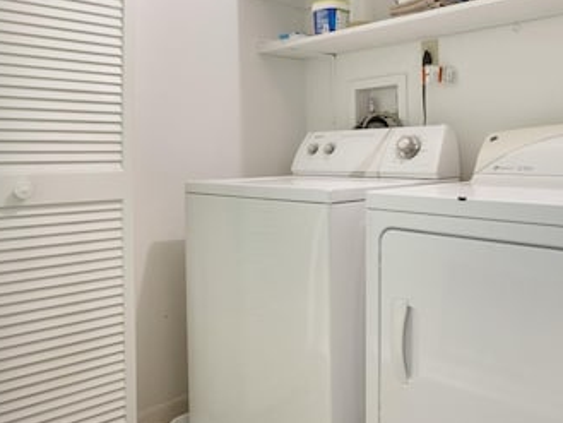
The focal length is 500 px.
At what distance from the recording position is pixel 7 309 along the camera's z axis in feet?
5.14

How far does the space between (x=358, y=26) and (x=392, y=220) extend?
1.04 metres

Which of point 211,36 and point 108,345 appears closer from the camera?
point 108,345

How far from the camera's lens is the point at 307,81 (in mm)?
2562

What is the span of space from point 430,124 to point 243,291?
1032 mm

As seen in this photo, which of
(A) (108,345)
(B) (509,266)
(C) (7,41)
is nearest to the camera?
(B) (509,266)

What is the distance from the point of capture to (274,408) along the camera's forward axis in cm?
160

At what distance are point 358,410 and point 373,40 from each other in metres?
1.41

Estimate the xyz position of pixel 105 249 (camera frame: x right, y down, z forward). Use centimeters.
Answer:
(-59, 12, 174)

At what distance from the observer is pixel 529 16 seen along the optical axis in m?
1.63

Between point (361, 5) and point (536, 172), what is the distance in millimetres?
1013

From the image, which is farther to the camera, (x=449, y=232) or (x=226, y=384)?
(x=226, y=384)

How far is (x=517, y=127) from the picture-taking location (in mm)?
1752

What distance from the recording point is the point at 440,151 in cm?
179

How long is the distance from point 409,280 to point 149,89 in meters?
1.33

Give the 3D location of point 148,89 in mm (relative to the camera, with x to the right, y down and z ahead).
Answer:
(-539, -500, 2010)

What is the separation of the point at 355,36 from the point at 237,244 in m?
0.98

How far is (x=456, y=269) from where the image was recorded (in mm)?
1125

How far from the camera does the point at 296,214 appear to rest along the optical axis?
4.76 feet

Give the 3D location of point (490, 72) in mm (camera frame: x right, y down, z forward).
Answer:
(796, -529, 1811)

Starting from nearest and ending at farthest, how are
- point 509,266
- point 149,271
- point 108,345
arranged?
1. point 509,266
2. point 108,345
3. point 149,271

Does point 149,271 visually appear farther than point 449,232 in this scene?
Yes

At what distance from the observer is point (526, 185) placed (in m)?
1.51
